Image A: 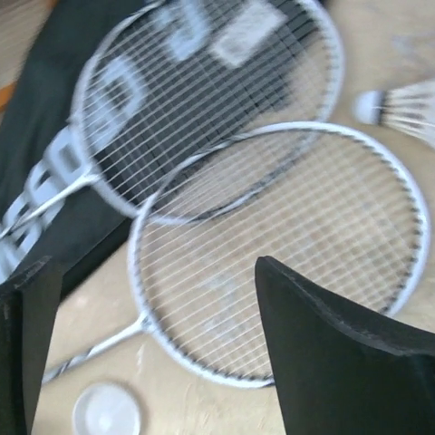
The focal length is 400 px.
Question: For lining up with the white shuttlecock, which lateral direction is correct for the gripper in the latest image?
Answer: Right.

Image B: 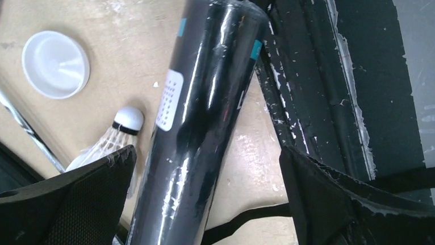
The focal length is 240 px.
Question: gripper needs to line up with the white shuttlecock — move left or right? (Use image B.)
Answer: Left.

